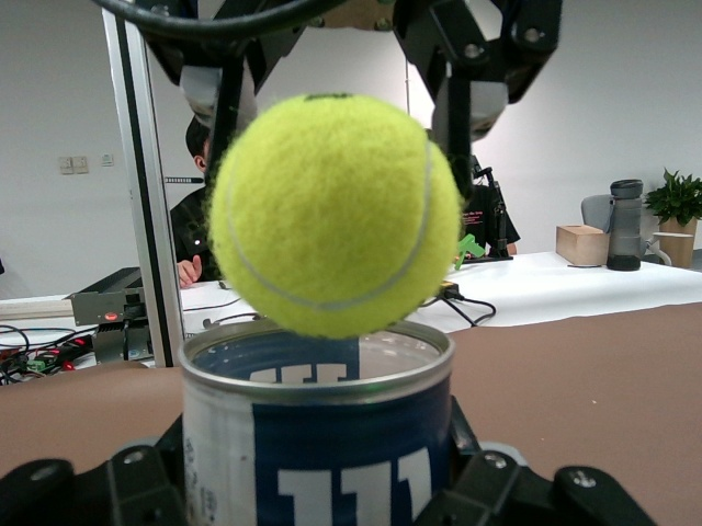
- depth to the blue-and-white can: 10 cm
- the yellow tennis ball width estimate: 5 cm
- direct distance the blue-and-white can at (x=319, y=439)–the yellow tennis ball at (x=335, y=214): 5 cm
